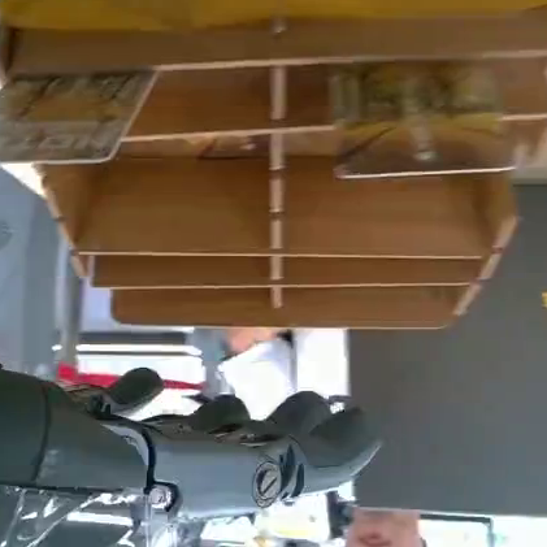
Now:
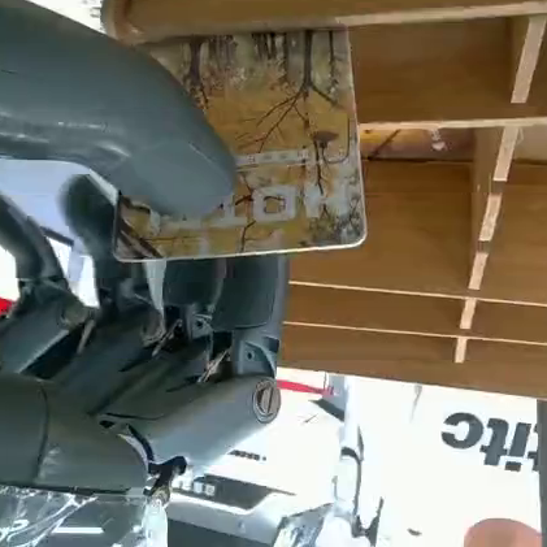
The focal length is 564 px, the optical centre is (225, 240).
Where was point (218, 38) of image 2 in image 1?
[68, 77]
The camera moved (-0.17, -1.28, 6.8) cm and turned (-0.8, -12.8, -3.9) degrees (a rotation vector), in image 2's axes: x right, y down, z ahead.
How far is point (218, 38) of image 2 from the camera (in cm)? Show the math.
In image 1: (68, 77)
Lens distortion: small
With the camera's turn undone = (68, 77) rotated by (0.8, 12.8, 3.9) degrees = (209, 68)
Disparity in y = 68 - 38 = 30 px
Pixels from centre = 68 - 240 = -172 px
Depth = (focal length * move down - pixels from centre * move ahead) / disparity = (564 * (-1.28) - (-172) * 6.8) / 30 = (-721.92 - (-1169.6)) / 30 = 447.68 / 30 = 14.9 cm
